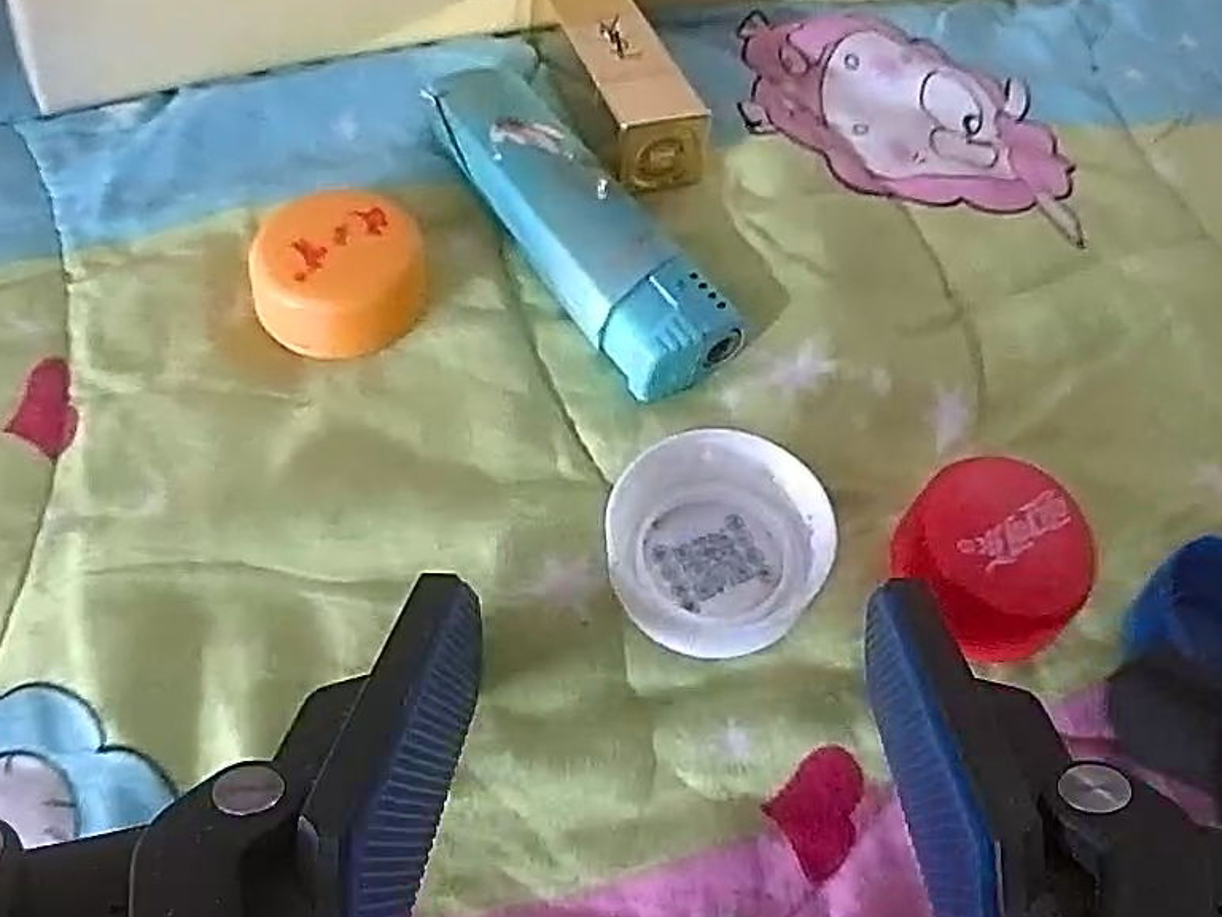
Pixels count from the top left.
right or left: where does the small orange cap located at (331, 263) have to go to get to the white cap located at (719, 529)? Right
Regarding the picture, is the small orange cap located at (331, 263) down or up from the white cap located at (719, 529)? Up
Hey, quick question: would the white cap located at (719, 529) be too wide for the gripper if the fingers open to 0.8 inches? Yes
